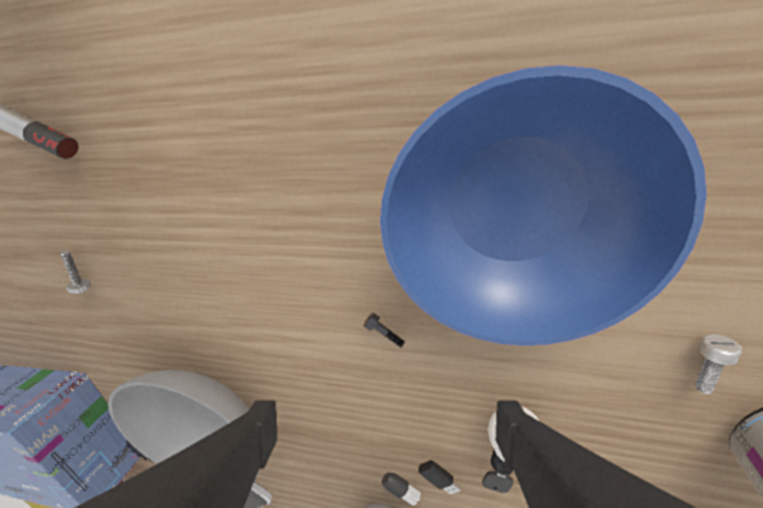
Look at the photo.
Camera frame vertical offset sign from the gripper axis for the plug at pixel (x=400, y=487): Down
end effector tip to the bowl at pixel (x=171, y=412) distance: 303 mm
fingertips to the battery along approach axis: 90 mm
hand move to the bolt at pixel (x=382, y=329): Left: 3 mm, then up: 1 mm, then forward: 94 mm
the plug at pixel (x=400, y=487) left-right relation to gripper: Right
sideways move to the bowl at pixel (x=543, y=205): Right: 77 mm
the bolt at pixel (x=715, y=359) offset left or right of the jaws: Right: 171 mm
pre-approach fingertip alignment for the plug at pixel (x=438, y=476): Right: 44 mm, then down: 144 mm
